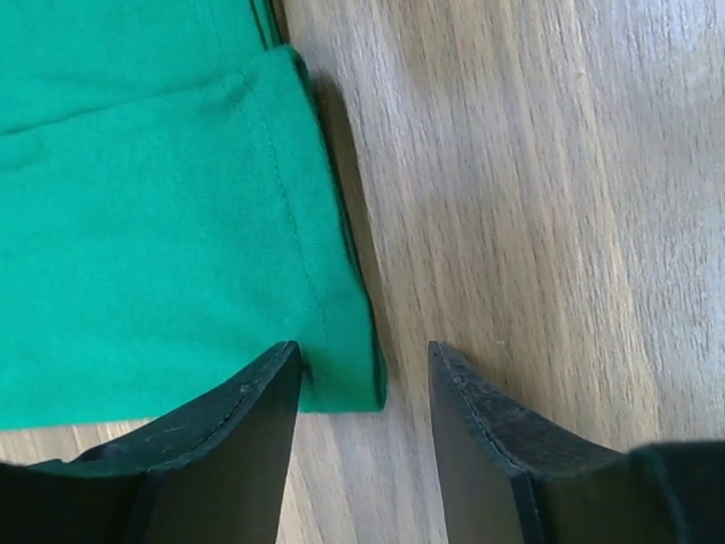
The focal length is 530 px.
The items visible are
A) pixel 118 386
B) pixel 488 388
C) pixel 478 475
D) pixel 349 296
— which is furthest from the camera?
pixel 118 386

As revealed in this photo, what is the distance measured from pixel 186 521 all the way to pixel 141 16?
154 mm

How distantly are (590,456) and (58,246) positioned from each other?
18.6 centimetres

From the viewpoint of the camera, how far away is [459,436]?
9.5 centimetres

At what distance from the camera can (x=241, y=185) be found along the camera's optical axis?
6.06 inches

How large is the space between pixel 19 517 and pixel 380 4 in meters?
0.138

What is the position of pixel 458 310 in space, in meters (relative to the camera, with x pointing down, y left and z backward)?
(0.011, -0.027, -0.144)

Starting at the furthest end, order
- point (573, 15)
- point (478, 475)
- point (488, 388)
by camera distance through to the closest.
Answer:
point (573, 15)
point (488, 388)
point (478, 475)

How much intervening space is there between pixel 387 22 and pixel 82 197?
0.376ft

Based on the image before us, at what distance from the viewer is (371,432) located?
6.30 inches

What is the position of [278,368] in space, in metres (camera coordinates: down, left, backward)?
(0.023, 0.020, -0.124)

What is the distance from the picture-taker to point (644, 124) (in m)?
0.121

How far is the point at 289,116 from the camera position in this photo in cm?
14.1

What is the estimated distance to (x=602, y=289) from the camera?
129 mm

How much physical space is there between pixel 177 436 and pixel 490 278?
0.089 m

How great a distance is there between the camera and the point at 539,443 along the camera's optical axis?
0.074 m

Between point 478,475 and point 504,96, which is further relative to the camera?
point 504,96

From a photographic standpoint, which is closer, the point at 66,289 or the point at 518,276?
the point at 518,276

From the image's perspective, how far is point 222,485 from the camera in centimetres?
8.2

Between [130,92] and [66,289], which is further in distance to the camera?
[66,289]

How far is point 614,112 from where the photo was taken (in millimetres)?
123

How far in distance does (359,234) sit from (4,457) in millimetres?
195

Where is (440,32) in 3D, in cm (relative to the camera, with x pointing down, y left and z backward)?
(-6.2, -2.0, -13.6)
